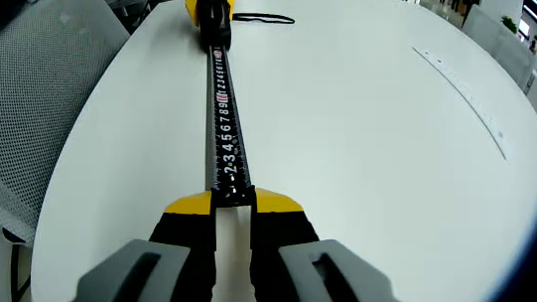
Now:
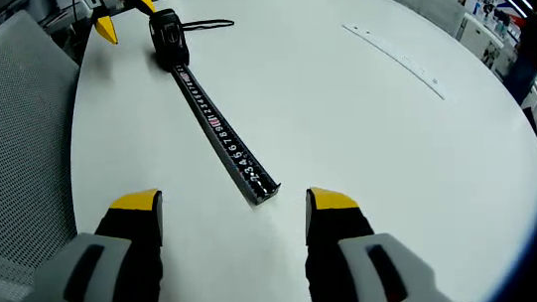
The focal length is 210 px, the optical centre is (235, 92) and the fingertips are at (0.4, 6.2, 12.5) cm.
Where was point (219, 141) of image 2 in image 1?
[214, 117]
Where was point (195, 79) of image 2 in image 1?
[226, 58]
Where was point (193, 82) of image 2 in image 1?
[222, 60]
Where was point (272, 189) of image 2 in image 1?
[245, 194]
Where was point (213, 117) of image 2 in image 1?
[224, 94]
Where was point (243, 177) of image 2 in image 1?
[216, 163]
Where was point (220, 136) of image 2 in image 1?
[219, 113]
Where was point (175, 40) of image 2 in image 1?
[215, 16]
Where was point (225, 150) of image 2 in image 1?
[215, 127]
